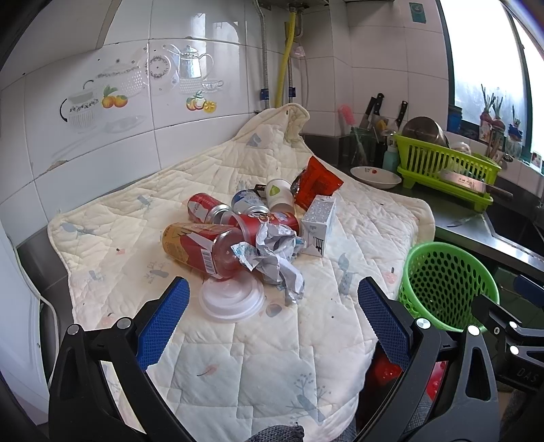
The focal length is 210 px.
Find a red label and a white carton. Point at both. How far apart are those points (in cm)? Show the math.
Red label: at (201, 250), depth ≈ 25.9 cm
White carton: at (318, 224), depth ≈ 31.3 cm
Gap in the image plane ≈ 16.4 cm
Depth gap = 31.3 - 25.9 = 5.4 cm
Total distance = √(gap in the image plane² + depth gap²) = √(16.4² + 5.4²) = 17.3 cm
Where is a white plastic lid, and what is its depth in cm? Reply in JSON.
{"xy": [231, 300], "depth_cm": 25.0}
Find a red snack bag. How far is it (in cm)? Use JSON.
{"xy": [314, 181], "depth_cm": 40.2}
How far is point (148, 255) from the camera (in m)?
0.35
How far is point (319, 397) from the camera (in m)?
0.15
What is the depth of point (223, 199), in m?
0.53
